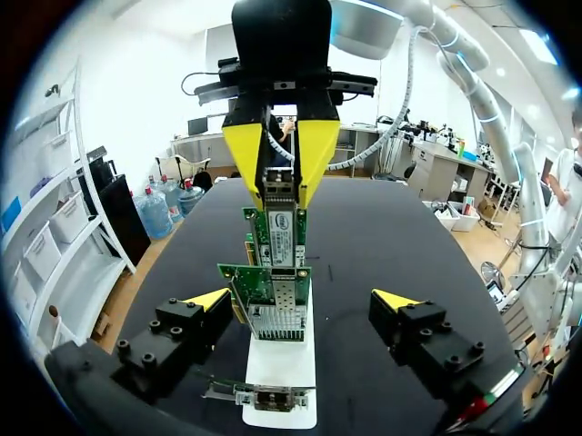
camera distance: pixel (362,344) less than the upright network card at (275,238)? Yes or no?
no
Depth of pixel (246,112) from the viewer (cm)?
12.3 cm
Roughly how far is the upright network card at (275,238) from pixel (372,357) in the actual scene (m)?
0.204 m
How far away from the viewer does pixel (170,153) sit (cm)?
214.0 cm
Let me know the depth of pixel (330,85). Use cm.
13.2 cm
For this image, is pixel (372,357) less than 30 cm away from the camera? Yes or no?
yes
